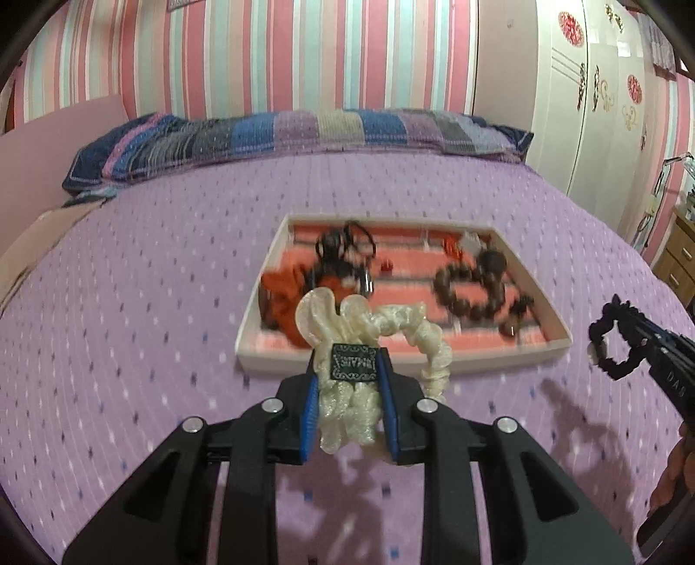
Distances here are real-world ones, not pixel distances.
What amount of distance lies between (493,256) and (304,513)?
0.348 metres

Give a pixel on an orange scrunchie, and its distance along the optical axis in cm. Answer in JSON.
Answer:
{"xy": [282, 287], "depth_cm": 24.5}

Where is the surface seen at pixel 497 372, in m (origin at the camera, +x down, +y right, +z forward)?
(0.084, 0.144, 0.221)

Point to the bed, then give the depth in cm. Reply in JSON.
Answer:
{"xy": [130, 304], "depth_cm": 27.6}

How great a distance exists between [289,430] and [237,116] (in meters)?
1.702

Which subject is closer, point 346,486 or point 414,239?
point 346,486

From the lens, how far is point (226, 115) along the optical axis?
48.64 inches

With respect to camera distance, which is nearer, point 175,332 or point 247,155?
point 175,332

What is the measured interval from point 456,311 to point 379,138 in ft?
2.725

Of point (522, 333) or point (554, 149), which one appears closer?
point (522, 333)

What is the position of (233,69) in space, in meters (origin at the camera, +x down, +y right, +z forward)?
(-1.247, -0.668, 1.057)

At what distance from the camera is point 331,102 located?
128.4 centimetres

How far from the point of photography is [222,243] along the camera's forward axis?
387 millimetres

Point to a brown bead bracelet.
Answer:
[469,287]

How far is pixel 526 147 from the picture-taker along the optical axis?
0.938 meters

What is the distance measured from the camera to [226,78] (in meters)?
1.086

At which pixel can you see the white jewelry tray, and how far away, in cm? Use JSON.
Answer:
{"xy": [492, 355], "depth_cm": 20.3}

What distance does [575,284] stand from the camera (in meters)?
0.324

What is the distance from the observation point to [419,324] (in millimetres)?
118

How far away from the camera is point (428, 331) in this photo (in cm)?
11.6

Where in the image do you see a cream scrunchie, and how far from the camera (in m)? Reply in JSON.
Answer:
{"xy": [374, 326], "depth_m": 0.116}

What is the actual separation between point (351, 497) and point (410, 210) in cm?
46.0
